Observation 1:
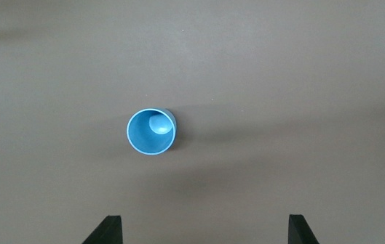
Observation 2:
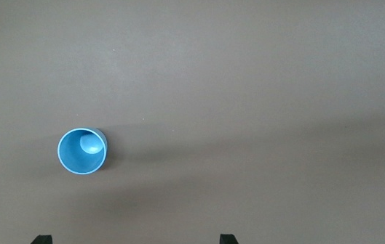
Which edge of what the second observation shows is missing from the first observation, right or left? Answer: right
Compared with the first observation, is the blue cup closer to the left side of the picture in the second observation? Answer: yes
